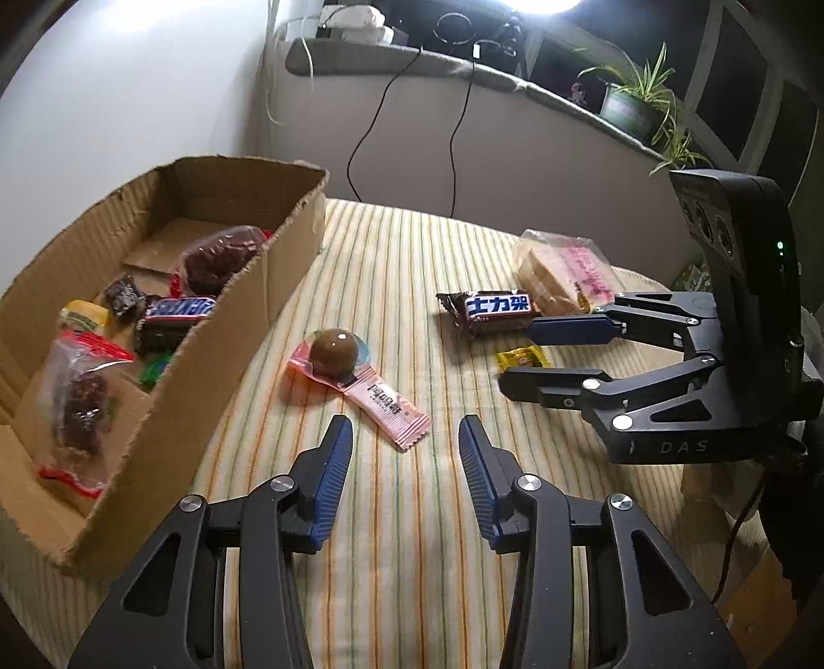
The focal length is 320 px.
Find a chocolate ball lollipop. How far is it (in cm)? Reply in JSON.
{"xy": [333, 354], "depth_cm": 16.1}
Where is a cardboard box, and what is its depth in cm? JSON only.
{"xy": [170, 430], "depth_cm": 8.2}
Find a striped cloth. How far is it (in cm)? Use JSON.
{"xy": [405, 586], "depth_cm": 10.2}
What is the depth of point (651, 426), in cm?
8.1
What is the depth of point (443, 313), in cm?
21.4
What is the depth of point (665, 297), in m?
0.152
